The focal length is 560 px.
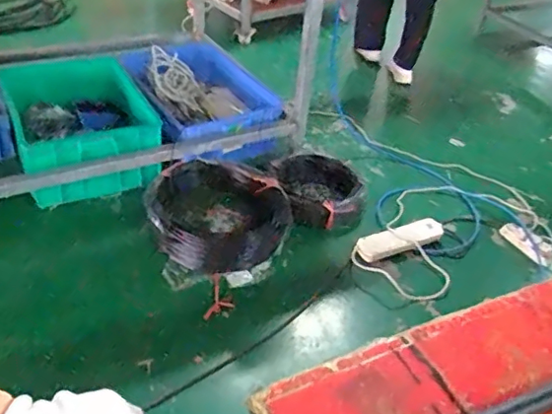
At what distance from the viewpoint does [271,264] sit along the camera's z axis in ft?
5.158

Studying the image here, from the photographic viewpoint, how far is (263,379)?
4.504ft

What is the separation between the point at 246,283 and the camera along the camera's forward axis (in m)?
1.529

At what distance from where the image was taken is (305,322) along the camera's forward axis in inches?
57.72

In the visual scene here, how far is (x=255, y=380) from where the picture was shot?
4.516ft

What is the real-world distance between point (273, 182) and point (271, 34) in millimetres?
1242

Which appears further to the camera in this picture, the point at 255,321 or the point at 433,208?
the point at 433,208

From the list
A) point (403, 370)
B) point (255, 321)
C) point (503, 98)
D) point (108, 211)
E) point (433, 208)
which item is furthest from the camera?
point (503, 98)

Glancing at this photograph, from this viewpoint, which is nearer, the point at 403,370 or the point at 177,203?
the point at 403,370

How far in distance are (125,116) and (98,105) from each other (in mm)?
161

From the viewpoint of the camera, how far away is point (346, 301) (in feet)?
4.969

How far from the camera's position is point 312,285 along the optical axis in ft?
5.077

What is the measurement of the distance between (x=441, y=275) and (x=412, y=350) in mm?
1128

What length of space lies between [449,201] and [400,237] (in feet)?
1.131

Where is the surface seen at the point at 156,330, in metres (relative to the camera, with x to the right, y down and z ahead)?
(-0.315, 0.326, 1.480)

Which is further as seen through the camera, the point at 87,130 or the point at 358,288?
the point at 87,130

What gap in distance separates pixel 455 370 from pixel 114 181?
1.453 meters

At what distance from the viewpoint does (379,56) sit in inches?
103.44

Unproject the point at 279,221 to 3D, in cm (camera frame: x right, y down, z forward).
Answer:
(1.0, 4.3, 168.8)

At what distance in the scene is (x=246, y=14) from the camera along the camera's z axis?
268.7 cm

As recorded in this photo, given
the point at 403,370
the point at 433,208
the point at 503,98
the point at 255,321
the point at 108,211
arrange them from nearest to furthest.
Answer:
the point at 403,370
the point at 255,321
the point at 108,211
the point at 433,208
the point at 503,98

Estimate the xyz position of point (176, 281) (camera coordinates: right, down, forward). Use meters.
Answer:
(-0.270, 0.203, 1.535)

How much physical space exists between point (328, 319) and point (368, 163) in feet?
2.370
